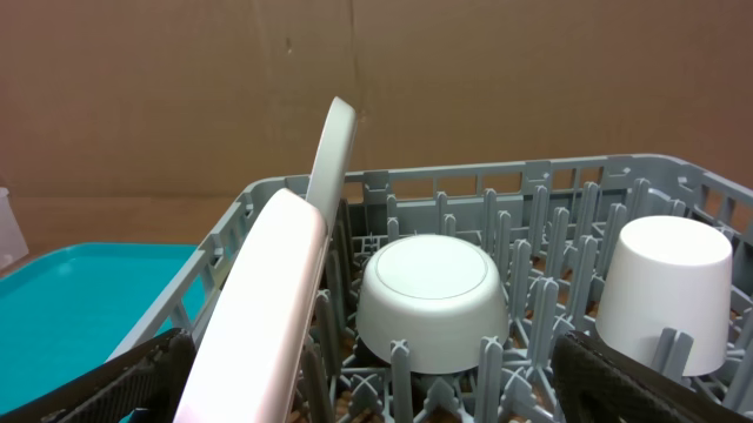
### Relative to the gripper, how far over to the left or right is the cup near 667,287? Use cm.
Close to 17.7 centimeters to the right.

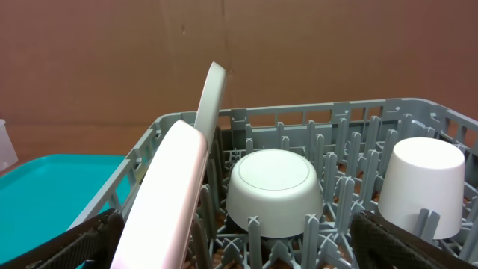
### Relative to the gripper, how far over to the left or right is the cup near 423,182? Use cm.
Close to 17.7 centimeters to the right.

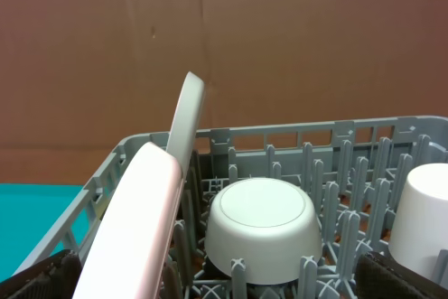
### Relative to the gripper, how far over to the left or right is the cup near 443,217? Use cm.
Close to 17.7 centimeters to the right.

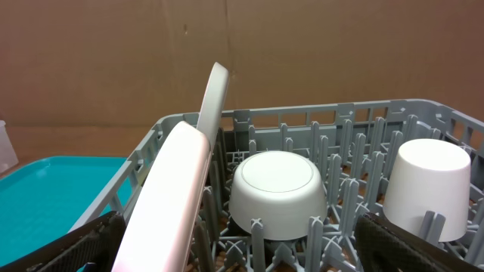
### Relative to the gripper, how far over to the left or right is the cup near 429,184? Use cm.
Close to 17.7 centimeters to the right.

